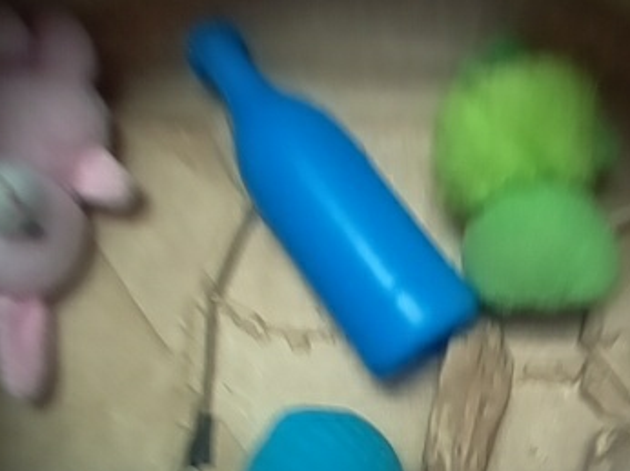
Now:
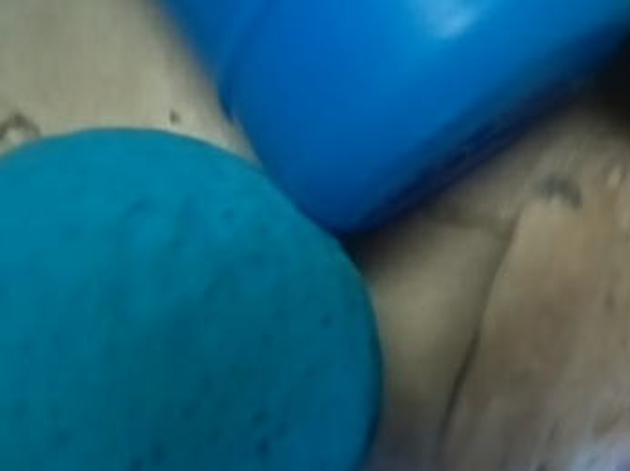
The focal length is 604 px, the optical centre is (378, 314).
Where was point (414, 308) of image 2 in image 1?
[417, 381]
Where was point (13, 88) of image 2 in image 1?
[255, 306]
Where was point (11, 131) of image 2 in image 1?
[255, 323]
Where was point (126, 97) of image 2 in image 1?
[300, 307]
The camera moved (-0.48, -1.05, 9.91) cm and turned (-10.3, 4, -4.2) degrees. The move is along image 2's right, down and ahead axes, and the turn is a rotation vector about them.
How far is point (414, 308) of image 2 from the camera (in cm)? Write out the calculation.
Same point in image 1: (417, 381)
Lens distortion: small
Without the rotation = (417, 381) rotated by (10.3, -4, 4.2) degrees = (374, 273)
Shift in x = 374 − 414 = -40 px
Pixels from centre = 374 − 378 = -4 px
Depth = (focal length × move right − pixels from centre × move ahead) ÷ shift = (604 × (-0.48) − (-4) × 9.91) ÷ (-40) = (-289.92 − (-39.64)) ÷ (-40) = -250.28 ÷ (-40) = 6.3 cm
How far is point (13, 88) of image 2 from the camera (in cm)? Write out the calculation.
Same point in image 1: (255, 306)
Lens distortion: too large to triangulate
Depth ≈ 6.3 cm
